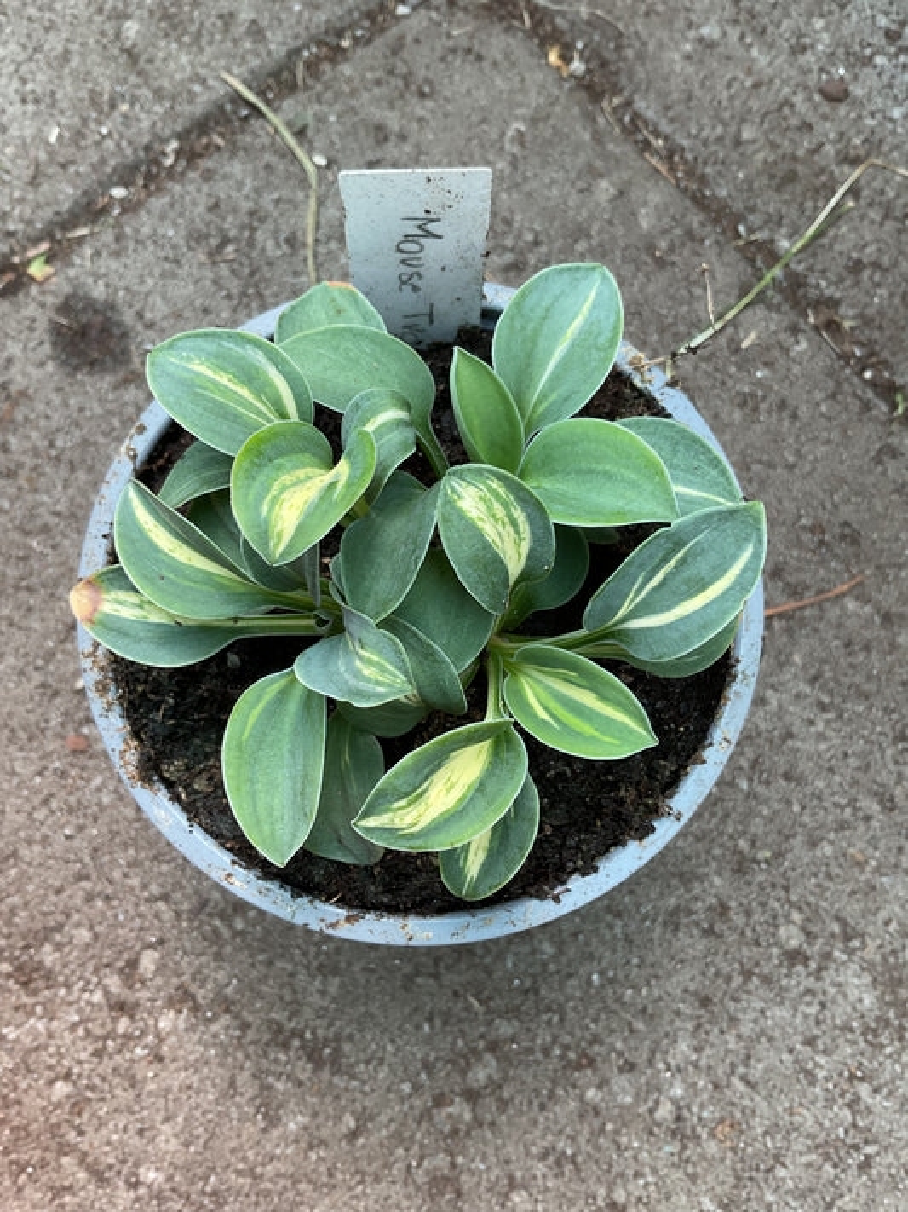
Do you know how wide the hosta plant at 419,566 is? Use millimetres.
162
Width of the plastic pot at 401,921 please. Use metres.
0.167
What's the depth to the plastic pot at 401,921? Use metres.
0.413
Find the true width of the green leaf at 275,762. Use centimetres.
2.4
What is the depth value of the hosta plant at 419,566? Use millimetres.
360
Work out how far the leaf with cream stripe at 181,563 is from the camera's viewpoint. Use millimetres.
374
